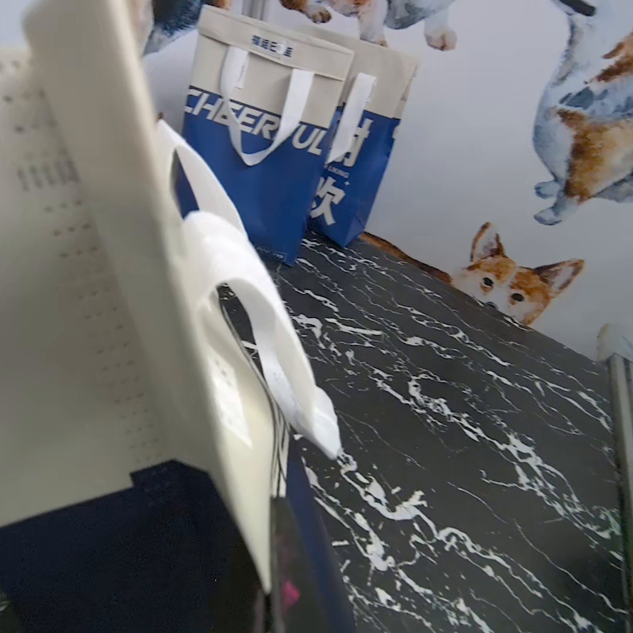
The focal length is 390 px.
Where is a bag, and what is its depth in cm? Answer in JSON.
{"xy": [268, 73], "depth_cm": 46.9}
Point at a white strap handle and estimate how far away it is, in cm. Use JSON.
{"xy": [365, 83], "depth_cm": 54.4}
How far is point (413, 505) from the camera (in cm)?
33.9
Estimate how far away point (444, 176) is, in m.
0.63
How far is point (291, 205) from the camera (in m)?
0.51
